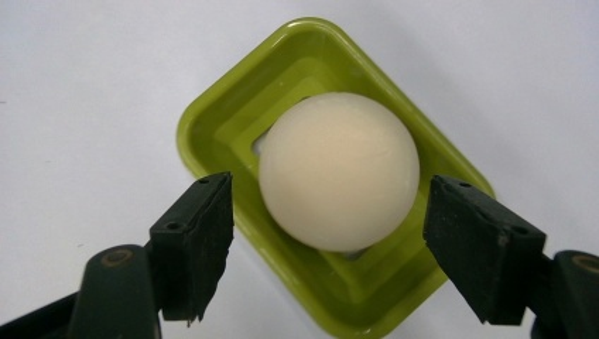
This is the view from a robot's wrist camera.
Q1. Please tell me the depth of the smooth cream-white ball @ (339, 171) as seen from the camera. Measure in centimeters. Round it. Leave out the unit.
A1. 12

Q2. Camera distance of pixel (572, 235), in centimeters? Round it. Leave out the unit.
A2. 16

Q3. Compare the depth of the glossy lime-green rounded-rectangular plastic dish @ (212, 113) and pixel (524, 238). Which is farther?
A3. glossy lime-green rounded-rectangular plastic dish @ (212, 113)

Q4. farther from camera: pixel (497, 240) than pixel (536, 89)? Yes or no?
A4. no

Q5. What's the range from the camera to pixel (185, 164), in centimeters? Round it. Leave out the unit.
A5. 13

